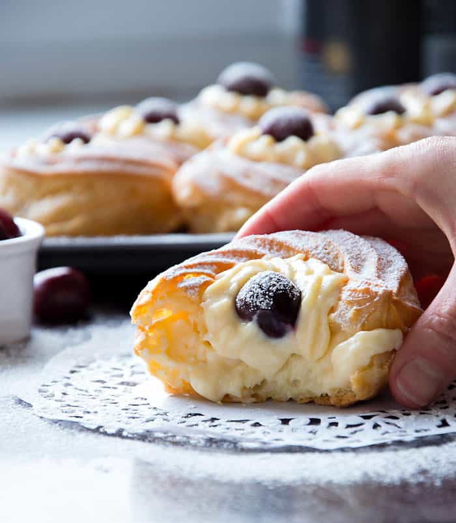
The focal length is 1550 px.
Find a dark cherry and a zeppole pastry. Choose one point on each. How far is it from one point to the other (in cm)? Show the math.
Dark cherry: pixel (270, 303), depth ≈ 45.1 cm
Zeppole pastry: pixel (278, 318), depth ≈ 45.1 cm
Gap across the image ≈ 0.5 cm
Depth gap = 45.1 - 45.1 = 0.0 cm
Distance = √(gap across the image² + depth gap²) = √(0.5² + 0.0²) = 0.5 cm
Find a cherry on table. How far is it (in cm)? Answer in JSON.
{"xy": [60, 295], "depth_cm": 58.4}
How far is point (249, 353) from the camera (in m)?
0.46
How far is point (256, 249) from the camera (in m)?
0.48
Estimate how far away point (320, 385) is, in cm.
45.5
